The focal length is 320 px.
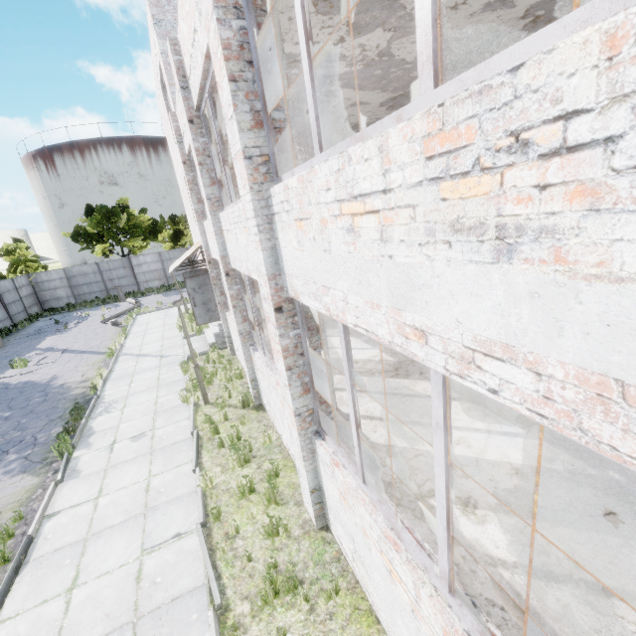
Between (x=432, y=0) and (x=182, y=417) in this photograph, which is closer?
(x=432, y=0)

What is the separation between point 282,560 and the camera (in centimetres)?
499

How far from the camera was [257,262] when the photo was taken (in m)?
4.34

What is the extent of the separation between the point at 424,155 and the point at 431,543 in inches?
164

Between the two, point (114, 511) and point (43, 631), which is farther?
point (114, 511)

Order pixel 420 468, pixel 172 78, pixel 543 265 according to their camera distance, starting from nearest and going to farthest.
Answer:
pixel 543 265
pixel 420 468
pixel 172 78

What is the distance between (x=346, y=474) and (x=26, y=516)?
7.29 metres

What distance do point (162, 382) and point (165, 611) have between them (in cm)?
836

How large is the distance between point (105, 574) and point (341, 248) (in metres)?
6.57

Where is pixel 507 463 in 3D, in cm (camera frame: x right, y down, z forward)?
(277, 213, 466)

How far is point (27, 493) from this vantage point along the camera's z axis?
7277 millimetres

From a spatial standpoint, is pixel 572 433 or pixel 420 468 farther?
pixel 420 468

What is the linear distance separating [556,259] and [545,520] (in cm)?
422

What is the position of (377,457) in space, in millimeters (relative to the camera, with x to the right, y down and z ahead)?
(955, 2255, 5137)

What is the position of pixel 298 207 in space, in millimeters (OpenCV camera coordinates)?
(-186, -1062, 3047)

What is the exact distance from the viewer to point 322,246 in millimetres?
2785

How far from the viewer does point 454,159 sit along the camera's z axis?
1.35 m

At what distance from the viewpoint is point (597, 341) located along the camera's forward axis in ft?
3.40

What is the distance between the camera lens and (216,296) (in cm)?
1260

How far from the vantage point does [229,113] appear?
373 cm

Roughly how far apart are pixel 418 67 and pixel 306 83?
4.41 ft

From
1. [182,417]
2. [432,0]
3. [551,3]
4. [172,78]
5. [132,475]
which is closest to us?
[432,0]

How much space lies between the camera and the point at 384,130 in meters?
1.70
